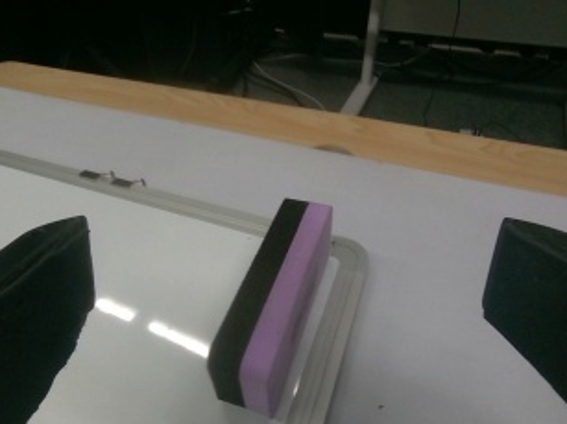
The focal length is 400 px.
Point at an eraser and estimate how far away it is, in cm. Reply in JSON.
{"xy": [272, 308], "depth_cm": 18.1}
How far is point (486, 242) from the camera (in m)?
0.275
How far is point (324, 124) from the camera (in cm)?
42.8
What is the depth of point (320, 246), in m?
0.220
